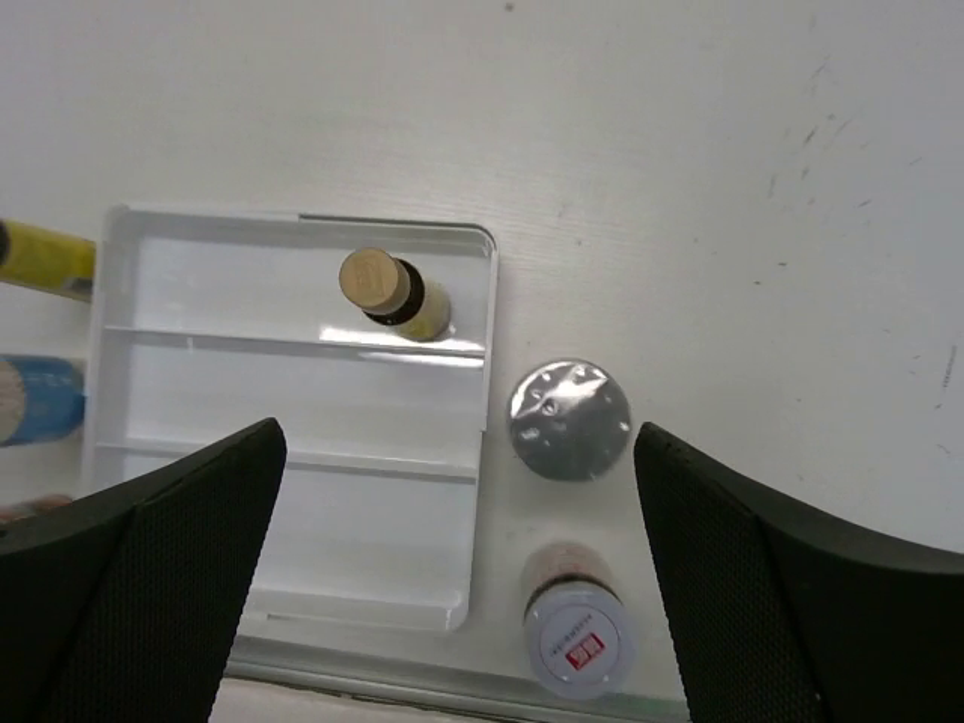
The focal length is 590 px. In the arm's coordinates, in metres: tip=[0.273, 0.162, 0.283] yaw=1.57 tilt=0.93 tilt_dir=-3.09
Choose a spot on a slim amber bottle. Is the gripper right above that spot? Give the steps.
Slim amber bottle: at (390, 291)
Where the gripper would land: (503, 410)
Error right in the image ≈ -0.044 m
Error up in the image ≈ 0.057 m
Image right, in the arm's axes = (cos(yaw), sin(yaw)) = (cos(1.57), sin(1.57)) = (0.001, 1.000)
Image up, in the arm's axes = (-sin(yaw), cos(yaw)) = (-1.000, 0.001)
Move = error right * image right + error up * image up = -0.044 * (0.001, 1.000) + 0.057 * (-1.000, 0.001) = (-0.057, -0.044) m
New position = tip + move = (0.273, 0.162) + (-0.057, -0.044) = (0.216, 0.118) m
Length of the move = sqrt((-0.057)^2 + (-0.044)^2) = 0.072 m
Lined up (within 0.02 m)? 0.072 >= 0.02, so no
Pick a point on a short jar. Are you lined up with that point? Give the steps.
Short jar: at (573, 642)
Where the gripper would land: (503, 410)
Error right in the image ≈ 0.043 m
Error up in the image ≈ -0.125 m
Image right, in the arm's axes = (cos(yaw), sin(yaw)) = (cos(1.57), sin(1.57)) = (0.001, 1.000)
Image up, in the arm's axes = (-sin(yaw), cos(yaw)) = (-1.000, 0.001)
Move = error right * image right + error up * image up = 0.043 * (0.001, 1.000) + (-0.125) * (-1.000, 0.001) = (0.125, 0.043) m
New position = tip + move = (0.273, 0.162) + (0.125, 0.043) = (0.398, 0.205) m
Length of the move = sqrt(0.125^2 + 0.043^2) = 0.132 m
Lined up (within 0.02 m)? 0.132 >= 0.02, so no
